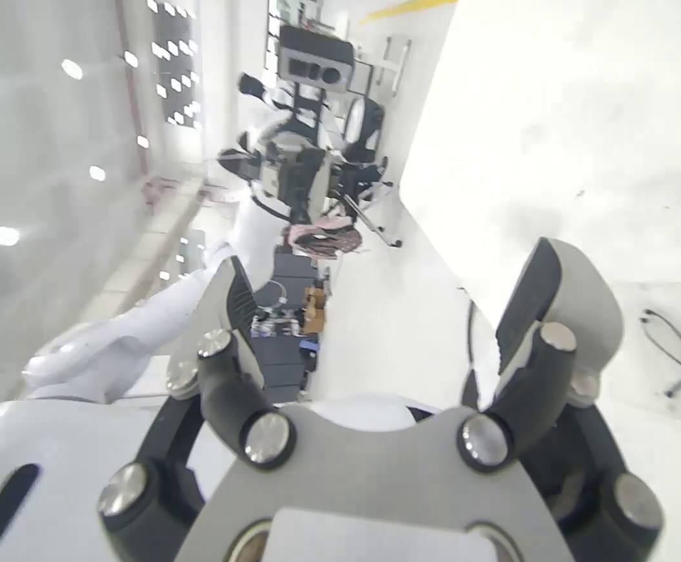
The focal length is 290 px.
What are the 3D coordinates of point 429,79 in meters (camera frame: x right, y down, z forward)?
(0.653, -1.497, 1.848)

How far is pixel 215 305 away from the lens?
0.102 meters

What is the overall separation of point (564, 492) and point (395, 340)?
2.282m

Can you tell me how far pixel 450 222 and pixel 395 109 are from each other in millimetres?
2456

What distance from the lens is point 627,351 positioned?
9.11 inches

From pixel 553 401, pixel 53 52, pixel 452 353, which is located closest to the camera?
pixel 553 401

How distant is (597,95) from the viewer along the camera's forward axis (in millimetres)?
236

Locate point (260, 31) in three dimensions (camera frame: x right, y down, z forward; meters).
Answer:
(-1.633, -5.080, 5.389)

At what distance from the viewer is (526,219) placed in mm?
329

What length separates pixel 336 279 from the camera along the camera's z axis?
4.254 metres

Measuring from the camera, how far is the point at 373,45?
3.026 metres

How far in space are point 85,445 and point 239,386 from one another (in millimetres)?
448

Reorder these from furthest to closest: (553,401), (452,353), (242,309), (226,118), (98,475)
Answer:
1. (226,118)
2. (452,353)
3. (98,475)
4. (242,309)
5. (553,401)

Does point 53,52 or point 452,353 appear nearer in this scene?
point 452,353

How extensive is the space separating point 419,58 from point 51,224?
5.795m

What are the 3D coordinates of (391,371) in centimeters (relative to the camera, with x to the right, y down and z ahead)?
(42.1, 68.4, 234.7)

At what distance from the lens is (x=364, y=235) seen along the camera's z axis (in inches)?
122.97

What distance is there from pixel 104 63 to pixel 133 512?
7548mm

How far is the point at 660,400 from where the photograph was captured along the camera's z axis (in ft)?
0.692

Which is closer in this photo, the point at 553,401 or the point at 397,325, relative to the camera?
the point at 553,401

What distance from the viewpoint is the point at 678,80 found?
0.576 feet

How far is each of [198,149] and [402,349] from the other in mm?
6718

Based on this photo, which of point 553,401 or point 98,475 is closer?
point 553,401
